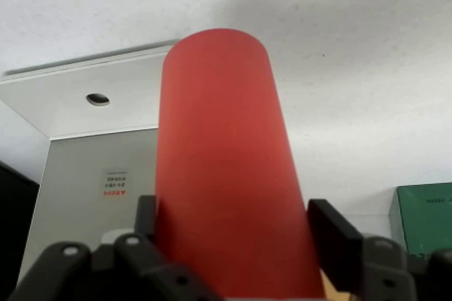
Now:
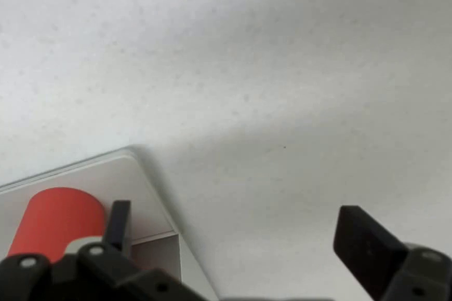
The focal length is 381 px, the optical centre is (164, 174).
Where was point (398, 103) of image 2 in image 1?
[450, 27]
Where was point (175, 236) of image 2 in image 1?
hidden
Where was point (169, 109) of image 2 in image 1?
[219, 10]
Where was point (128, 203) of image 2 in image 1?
on the gripper
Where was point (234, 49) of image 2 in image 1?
out of view
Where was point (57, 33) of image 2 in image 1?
out of view
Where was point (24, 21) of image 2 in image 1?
out of view
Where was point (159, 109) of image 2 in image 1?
[209, 9]
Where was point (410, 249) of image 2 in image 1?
on the gripper
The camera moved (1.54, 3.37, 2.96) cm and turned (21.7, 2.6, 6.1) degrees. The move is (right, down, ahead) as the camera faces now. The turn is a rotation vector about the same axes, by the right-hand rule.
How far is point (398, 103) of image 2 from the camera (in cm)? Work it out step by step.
Same point in image 1: (450, 27)
Lens distortion: small
With the camera's turn undone = (450, 27) rotated by (-21.7, -2.6, -6.1) degrees = (395, 155)
Parallax in y = 155 − 103 = 52 px
Pixels from centre = 155 − 174 = -19 px
Depth = (focal length × move down − pixels from centre × move ahead) ÷ parallax = (381 × 3.37 − (-19) × 2.96) ÷ 52 = (1283.97 − (-56.24)) ÷ 52 = 1340.21 ÷ 52 = 25.8 cm
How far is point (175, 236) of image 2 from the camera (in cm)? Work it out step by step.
Same point in image 1: hidden, so can't triangulate
Depth by eye ≈ 32.4 cm
